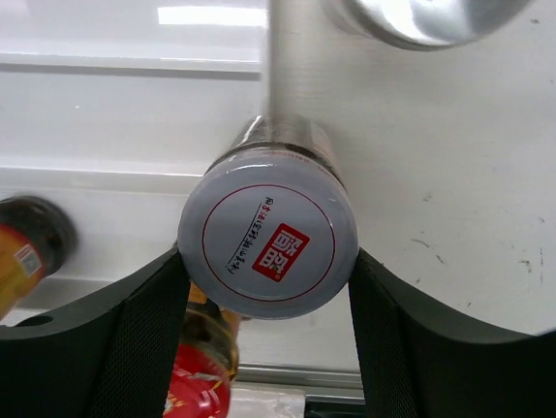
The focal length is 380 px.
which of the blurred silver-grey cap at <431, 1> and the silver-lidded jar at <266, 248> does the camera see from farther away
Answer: The silver-lidded jar
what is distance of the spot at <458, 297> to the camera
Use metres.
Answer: 0.311 metres
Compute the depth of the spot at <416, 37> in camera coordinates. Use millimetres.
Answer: 100 millimetres
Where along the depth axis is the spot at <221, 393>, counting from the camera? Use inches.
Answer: 7.0 inches
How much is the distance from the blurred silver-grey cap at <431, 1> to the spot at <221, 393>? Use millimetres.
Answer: 175 millimetres
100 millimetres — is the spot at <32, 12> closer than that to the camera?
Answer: No
